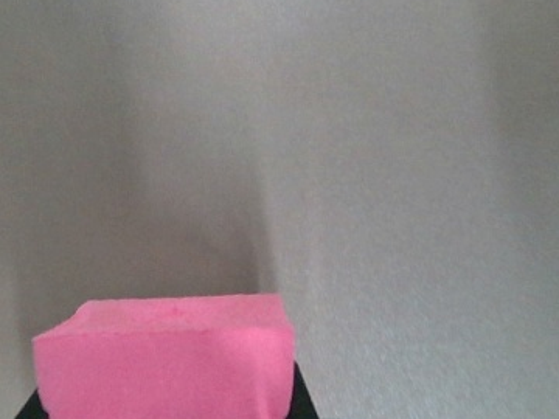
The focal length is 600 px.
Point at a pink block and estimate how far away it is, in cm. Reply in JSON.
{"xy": [165, 391], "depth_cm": 12.9}
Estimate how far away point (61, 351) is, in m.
0.13
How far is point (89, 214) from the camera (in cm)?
20.2
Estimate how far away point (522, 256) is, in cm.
20.1
